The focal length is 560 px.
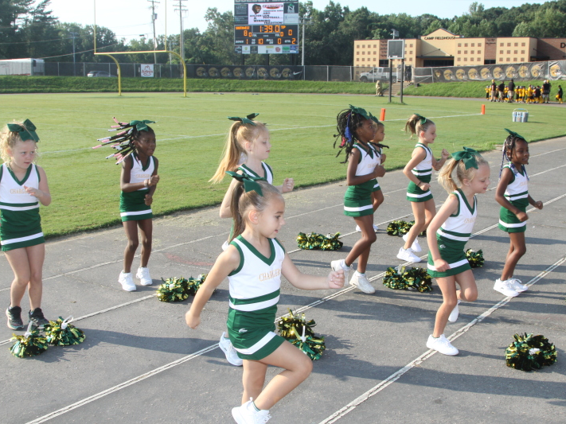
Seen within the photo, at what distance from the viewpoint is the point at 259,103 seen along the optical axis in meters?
40.2

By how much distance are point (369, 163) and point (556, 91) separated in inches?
1761

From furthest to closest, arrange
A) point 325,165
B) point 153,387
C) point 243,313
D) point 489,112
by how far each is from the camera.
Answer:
1. point 489,112
2. point 325,165
3. point 153,387
4. point 243,313

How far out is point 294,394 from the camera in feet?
13.6

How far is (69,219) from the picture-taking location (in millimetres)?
9173

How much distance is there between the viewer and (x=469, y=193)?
485 cm

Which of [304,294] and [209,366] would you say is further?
[304,294]

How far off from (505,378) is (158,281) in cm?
389

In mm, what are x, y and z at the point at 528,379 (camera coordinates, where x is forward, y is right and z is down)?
(4307, 1896, 1294)

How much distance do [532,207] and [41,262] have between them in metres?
8.39

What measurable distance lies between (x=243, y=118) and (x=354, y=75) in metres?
59.0

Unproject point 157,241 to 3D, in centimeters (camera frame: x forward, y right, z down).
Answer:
(812, -181, 42)

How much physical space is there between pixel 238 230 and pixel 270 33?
6058 centimetres

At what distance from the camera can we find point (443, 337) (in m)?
4.77

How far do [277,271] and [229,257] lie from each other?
1.16 ft

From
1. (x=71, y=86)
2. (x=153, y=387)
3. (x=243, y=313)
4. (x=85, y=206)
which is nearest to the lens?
(x=243, y=313)

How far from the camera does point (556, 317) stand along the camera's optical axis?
5.46 meters

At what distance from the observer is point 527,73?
1928 inches

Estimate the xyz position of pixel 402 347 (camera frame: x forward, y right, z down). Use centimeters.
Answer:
(487, 104, 118)

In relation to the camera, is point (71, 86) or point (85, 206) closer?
point (85, 206)

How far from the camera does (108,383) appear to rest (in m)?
4.29

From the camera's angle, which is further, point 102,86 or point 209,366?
point 102,86

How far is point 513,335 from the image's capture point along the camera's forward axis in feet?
16.1
